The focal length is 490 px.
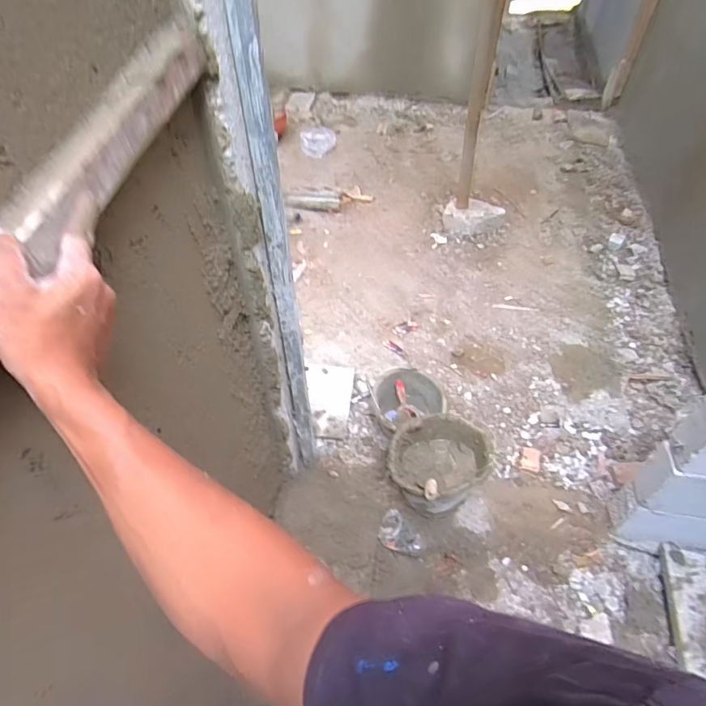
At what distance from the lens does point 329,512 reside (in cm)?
147.9

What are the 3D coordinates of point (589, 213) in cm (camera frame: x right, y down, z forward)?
(113.5, -67.2, 235.9)

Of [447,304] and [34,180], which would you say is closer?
[34,180]

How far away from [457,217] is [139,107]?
197.0 cm

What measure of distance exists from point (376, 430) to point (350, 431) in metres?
0.090

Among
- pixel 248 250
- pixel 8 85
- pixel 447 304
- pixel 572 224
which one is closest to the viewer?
pixel 8 85

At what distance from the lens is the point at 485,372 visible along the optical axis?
180.8 cm

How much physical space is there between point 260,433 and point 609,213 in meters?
2.052

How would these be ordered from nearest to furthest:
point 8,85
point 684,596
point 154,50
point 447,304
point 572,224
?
1. point 8,85
2. point 154,50
3. point 684,596
4. point 447,304
5. point 572,224

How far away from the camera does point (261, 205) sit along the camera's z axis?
0.844 metres

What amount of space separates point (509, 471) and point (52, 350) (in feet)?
4.692

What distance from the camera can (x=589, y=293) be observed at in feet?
6.665

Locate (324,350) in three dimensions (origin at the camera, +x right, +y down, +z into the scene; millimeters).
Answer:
(-108, -8, 1848)

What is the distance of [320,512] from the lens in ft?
4.853

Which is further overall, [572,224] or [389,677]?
[572,224]

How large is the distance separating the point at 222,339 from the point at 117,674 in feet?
1.630

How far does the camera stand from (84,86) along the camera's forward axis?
0.450m

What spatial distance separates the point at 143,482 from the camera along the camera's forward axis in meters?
0.339

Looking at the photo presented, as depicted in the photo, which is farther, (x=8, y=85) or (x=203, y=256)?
(x=203, y=256)

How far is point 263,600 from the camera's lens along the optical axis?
0.318 meters

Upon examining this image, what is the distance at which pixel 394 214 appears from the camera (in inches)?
93.32

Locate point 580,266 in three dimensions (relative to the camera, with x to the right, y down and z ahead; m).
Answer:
(0.991, -0.376, 2.140)

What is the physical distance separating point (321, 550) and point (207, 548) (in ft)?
3.617
